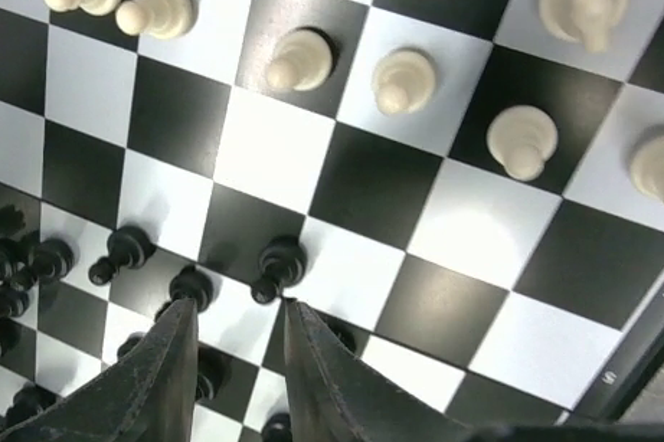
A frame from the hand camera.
Question: Which border of the frame, left or right, lies nearest the cream-white pawn at [159, 13]?
A: right
B: left
Answer: B

Question: The cream-white pawn at [159, 13] should sit in the middle of the final image. Trimming is not allowed, only adding canvas: which side, right or left?
A: right
B: left
Answer: B

Question: For someone behind the camera facing the same way, is the black pawn at [130, 246] on their right-hand side?
A: no
B: yes
Answer: A

